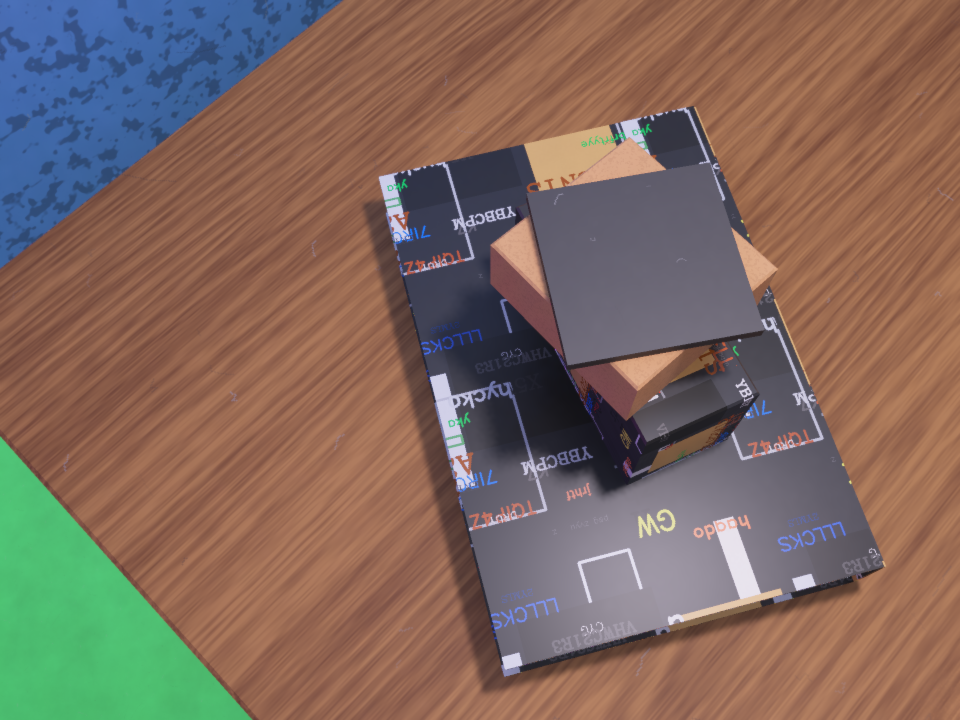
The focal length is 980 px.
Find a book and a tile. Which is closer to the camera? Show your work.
Book: pixel (554, 462), depth ≈ 34.7 cm
Tile: pixel (642, 266), depth ≈ 28.7 cm
Depths: 28.7 < 34.7
Closer: tile
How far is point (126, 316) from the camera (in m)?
0.402
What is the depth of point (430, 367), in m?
0.361
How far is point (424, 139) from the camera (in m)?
0.433
